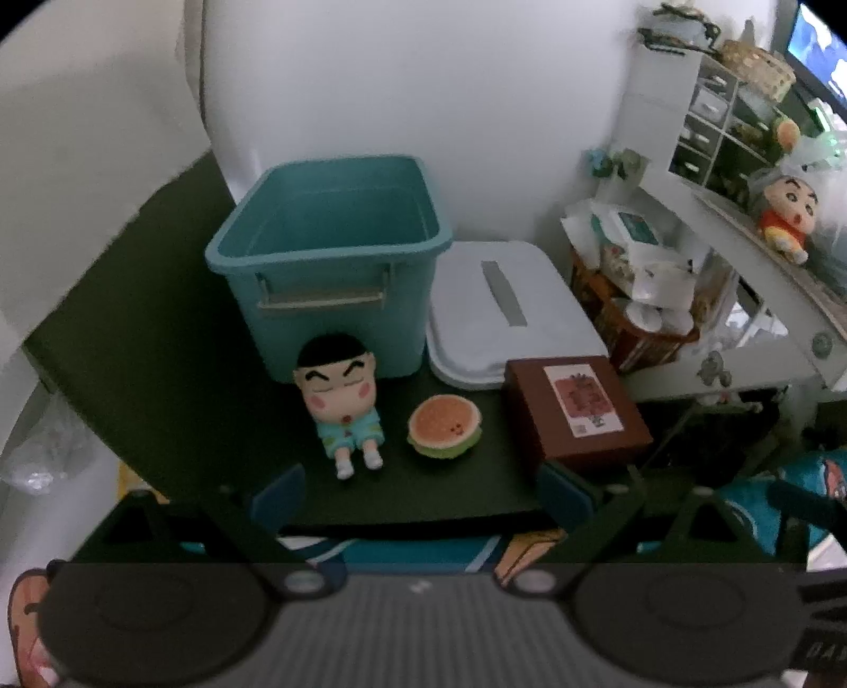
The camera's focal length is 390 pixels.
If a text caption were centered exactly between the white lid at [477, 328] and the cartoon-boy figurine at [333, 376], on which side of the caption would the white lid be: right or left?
right

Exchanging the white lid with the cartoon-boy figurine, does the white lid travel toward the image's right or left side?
left

